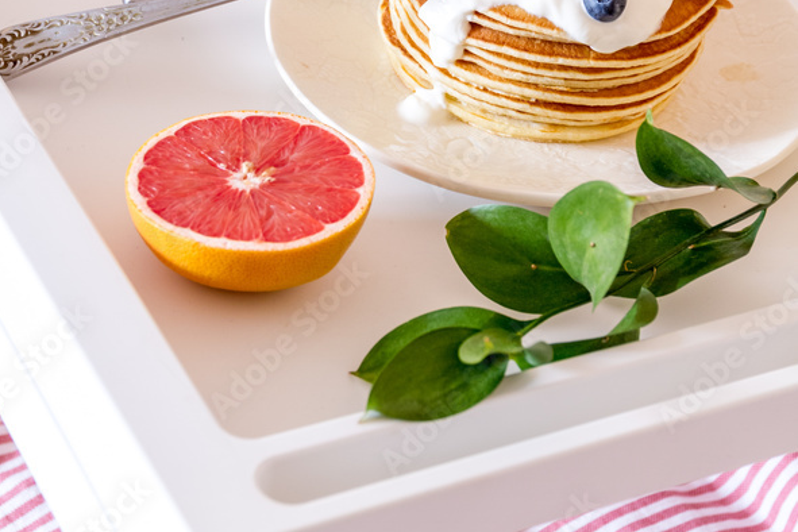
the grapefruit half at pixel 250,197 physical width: 8.2 cm
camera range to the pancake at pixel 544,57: 73.8 cm
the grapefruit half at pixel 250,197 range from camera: 69.0 cm
